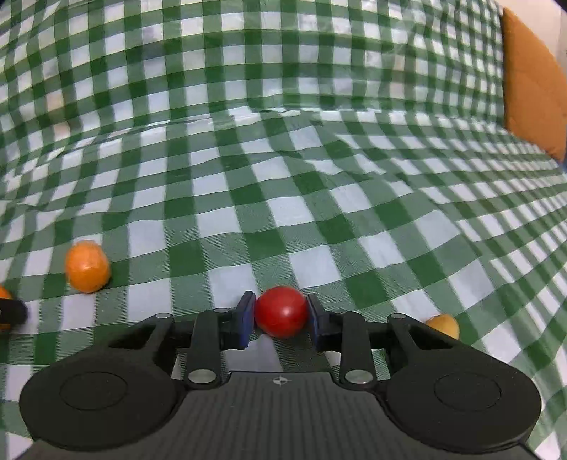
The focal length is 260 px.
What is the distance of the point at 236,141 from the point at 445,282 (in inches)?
10.22

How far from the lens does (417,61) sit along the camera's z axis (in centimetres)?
39.1

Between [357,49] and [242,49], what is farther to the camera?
[357,49]

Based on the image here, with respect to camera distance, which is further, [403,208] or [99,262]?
[403,208]

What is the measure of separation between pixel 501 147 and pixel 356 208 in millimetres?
486

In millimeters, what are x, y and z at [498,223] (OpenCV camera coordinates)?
(254, -10, 238)

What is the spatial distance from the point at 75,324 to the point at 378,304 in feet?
0.676

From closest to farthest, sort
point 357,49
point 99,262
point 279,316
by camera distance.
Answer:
point 279,316, point 99,262, point 357,49

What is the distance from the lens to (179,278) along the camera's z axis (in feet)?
0.553

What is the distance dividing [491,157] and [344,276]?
428mm

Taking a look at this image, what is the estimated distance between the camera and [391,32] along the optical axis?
356 millimetres

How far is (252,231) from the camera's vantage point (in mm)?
201

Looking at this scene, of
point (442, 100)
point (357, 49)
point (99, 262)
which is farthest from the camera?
point (442, 100)

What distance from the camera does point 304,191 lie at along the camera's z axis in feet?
0.770

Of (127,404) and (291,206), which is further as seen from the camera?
(291,206)

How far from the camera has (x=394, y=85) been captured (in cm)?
41.1

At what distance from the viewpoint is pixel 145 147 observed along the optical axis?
28.0 cm

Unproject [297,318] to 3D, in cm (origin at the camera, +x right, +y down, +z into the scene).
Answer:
(0.7, 4.3, 12.5)

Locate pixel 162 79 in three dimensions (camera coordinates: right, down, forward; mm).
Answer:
(-179, -226, 322)

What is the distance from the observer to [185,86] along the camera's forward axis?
1.117 ft

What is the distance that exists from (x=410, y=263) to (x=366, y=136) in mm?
214

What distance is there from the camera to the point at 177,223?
20.2 cm

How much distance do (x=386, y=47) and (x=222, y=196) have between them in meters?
0.410
